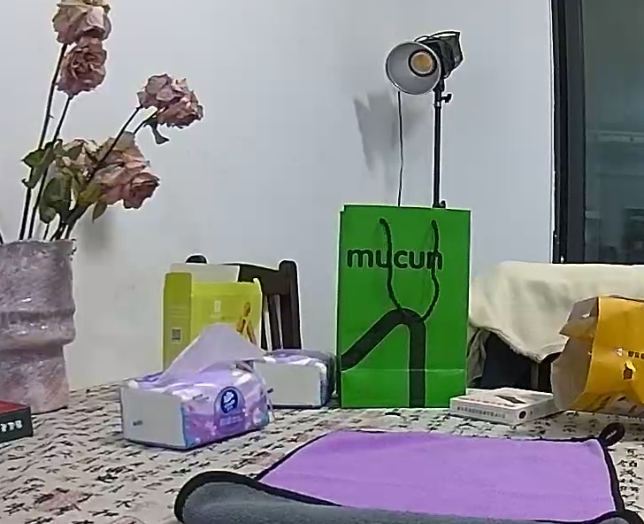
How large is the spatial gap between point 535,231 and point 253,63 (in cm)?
119.4

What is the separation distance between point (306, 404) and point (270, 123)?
1.044 m

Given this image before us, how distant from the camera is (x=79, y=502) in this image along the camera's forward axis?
47.3cm

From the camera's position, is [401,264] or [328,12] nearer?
[401,264]

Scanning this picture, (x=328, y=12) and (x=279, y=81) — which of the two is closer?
(x=279, y=81)

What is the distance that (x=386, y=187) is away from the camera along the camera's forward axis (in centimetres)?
245.0

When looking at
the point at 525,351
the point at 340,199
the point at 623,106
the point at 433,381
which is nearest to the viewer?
the point at 433,381

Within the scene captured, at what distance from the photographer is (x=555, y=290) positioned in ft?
5.533

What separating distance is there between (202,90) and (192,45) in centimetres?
11.0

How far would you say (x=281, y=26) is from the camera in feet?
5.833

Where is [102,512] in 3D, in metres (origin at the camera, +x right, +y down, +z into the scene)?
(-0.172, 0.178, 0.454)

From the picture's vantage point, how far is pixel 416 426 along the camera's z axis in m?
0.751

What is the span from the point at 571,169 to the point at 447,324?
169.3 cm

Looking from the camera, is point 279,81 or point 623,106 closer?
point 279,81

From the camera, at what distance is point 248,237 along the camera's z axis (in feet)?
5.361

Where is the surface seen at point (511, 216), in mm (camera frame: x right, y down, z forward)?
(671, -181, 2315)

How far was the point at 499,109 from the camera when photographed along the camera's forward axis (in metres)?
2.366

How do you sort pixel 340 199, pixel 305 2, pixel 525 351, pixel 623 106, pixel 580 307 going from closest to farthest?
pixel 580 307 → pixel 525 351 → pixel 305 2 → pixel 340 199 → pixel 623 106

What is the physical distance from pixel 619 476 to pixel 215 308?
2.059 ft

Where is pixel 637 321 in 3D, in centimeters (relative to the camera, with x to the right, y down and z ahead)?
(34.1, 5.3, 66.0)

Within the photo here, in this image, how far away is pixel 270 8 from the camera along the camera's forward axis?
5.615 feet

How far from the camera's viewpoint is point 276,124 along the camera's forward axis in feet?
5.776

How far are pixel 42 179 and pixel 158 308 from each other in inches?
20.37
